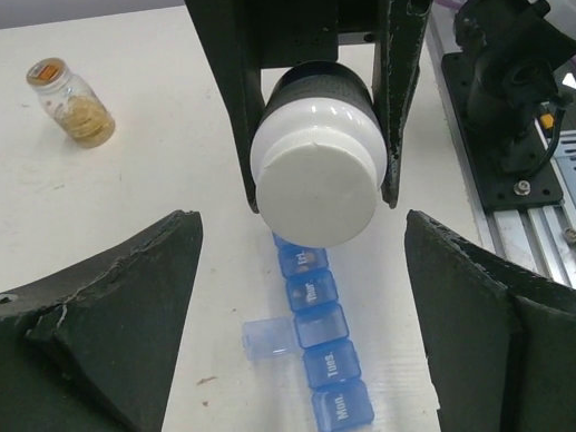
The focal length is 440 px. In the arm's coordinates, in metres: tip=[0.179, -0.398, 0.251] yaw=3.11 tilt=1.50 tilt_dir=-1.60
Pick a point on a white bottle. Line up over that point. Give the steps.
White bottle: pixel (318, 153)
Spot straight below the gripper: (300, 221)
Offset right in the picture ≈ 0.009 m
Offset up in the picture ≈ 0.008 m
Picture right, in the arm's axes = (cos(yaw), sin(yaw)) = (cos(3.11), sin(3.11)) = (-1.000, 0.032)
Picture up, in the arm's axes = (-sin(yaw), cos(yaw)) = (-0.032, -1.000)
Move = offset right × picture right + offset up × picture up = 0.009 × (-1.000, 0.032) + 0.008 × (-0.032, -1.000) = (-0.009, -0.008) m
Target = tip + move = (0.179, -0.398) + (-0.009, -0.008) = (0.170, -0.406) m
Length of the move = √((-0.009)² + (-0.008)²) = 0.012 m
Lined up already (within 0.02 m)? 0.012 < 0.02, so yes
